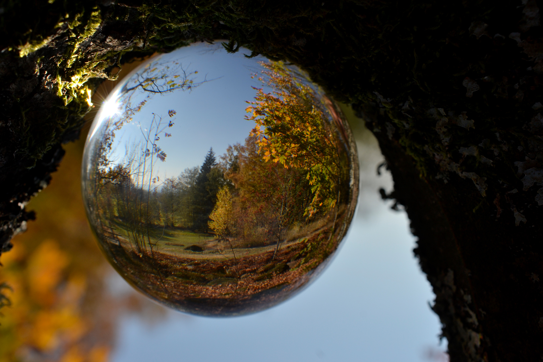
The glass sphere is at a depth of 0.090 m.
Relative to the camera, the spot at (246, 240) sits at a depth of 0.093 m.
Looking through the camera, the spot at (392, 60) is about 0.088 m away.
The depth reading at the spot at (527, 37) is 0.071 m.
